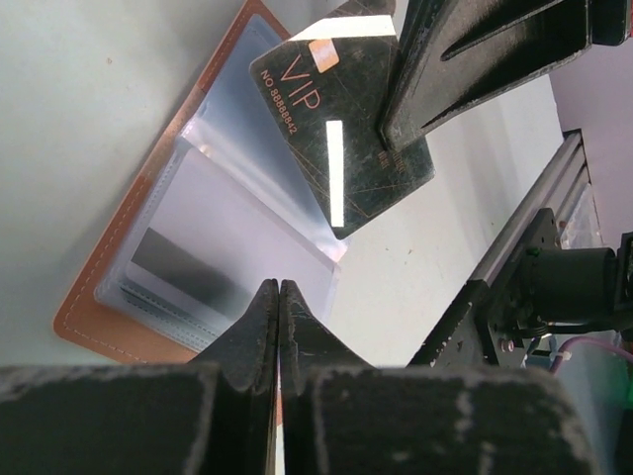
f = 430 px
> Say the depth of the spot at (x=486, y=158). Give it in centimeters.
36.7 centimeters
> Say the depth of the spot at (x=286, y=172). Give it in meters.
0.183 meters
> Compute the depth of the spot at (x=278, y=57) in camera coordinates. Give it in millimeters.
143 millimeters
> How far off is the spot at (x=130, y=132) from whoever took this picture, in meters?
0.144 meters
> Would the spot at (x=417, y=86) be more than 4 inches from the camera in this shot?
yes
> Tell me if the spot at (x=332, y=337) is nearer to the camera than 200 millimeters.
yes
